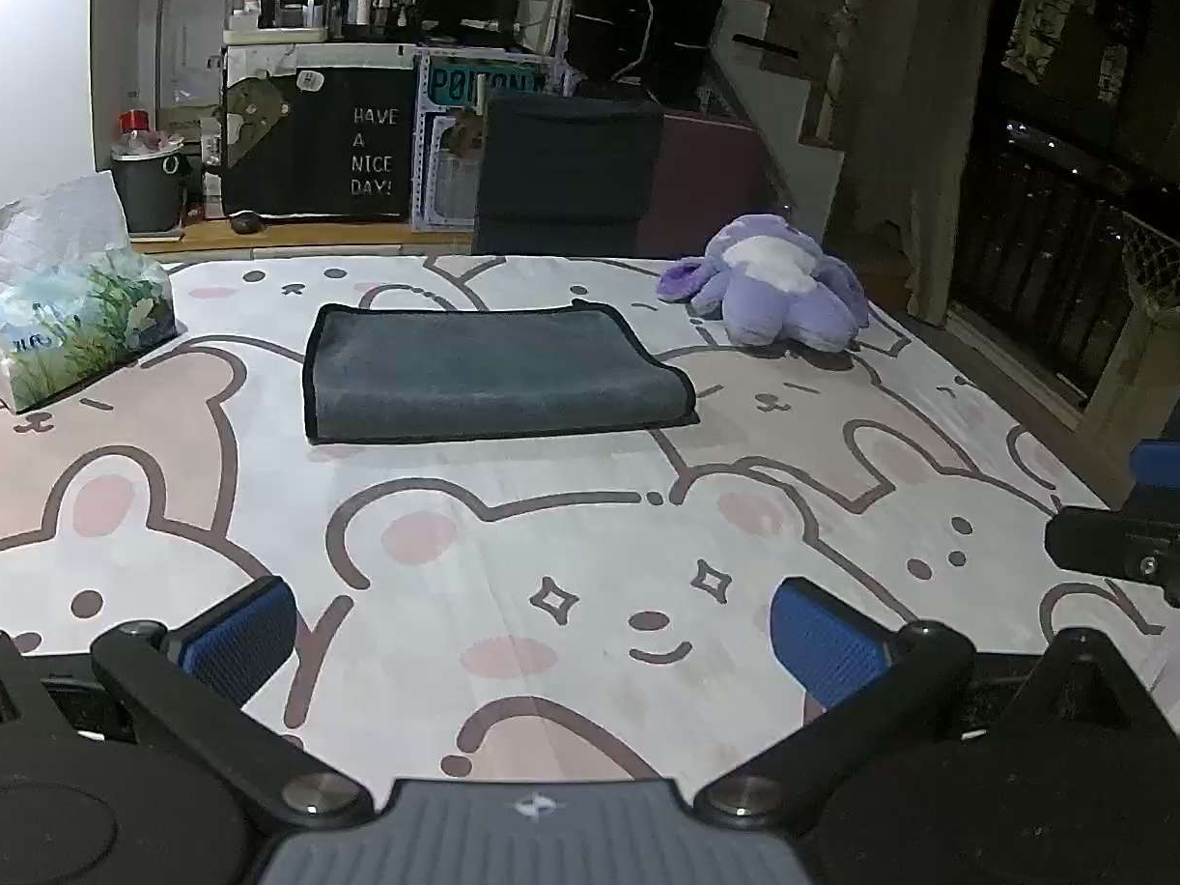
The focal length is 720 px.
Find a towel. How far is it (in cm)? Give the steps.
Location: (482, 372)
Edge pixels: (302, 375), (680, 369)
Apparent size = √((680 - 302)² + (375 - 369)²) = 378 px
Real size ≈ 30.0 cm
Distance from the camera = focal length × real size / apparent size = 720 × 30.0 / 378 = 57.1 cm
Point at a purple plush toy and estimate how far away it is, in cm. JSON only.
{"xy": [776, 296], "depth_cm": 67.6}
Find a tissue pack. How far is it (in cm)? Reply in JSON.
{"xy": [71, 314], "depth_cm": 47.6}
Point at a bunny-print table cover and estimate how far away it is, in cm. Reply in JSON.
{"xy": [535, 540], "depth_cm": 43.9}
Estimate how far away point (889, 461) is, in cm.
56.0
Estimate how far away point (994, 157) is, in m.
2.495
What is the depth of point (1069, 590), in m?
0.437
